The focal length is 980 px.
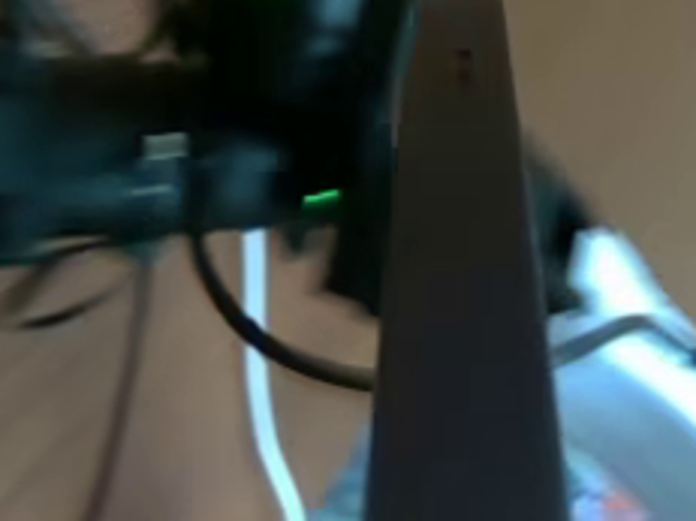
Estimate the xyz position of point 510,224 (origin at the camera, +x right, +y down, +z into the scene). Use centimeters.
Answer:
(1.4, -0.3, 8.5)

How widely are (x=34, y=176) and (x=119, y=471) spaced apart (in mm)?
318

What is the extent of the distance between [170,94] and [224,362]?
40.4 cm

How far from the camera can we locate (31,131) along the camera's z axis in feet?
0.952

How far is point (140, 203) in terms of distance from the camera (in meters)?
0.311

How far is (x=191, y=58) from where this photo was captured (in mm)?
319

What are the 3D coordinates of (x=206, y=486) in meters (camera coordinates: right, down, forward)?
(-0.096, 0.157, 0.685)

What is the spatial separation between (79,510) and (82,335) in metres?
0.095

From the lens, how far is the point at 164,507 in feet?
2.062

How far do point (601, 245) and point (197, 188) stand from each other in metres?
0.141

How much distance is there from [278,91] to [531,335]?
0.244m

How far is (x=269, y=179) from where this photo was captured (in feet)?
1.067

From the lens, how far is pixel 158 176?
310 mm

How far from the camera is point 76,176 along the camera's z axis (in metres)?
0.298

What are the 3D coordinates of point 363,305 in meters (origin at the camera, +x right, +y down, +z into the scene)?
(0.006, 0.015, 0.316)

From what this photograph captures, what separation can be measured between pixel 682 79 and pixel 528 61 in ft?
0.492

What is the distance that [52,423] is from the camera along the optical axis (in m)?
0.507

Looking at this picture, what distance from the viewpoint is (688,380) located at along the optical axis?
33.9 centimetres
